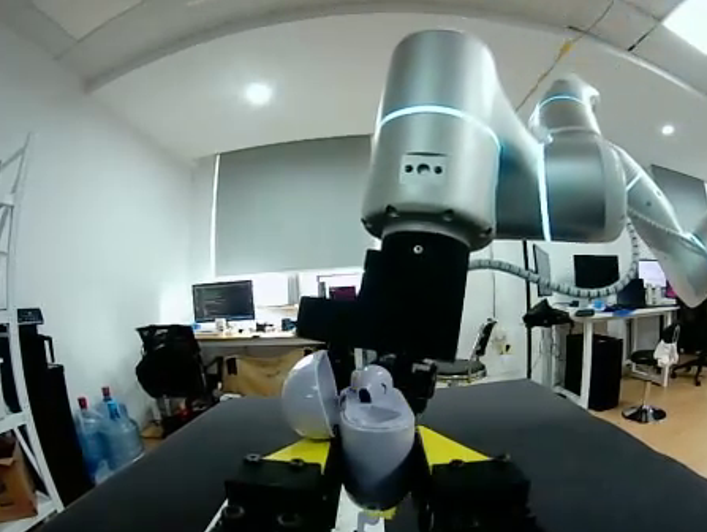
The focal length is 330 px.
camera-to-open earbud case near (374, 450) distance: 4 inches.
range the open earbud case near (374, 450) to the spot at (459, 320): 4 inches.
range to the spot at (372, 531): 8 inches.
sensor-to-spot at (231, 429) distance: 19 inches.
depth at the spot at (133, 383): 81 inches.
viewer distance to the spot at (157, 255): 101 inches.
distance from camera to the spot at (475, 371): 60 inches.
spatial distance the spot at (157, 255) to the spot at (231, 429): 103 inches.
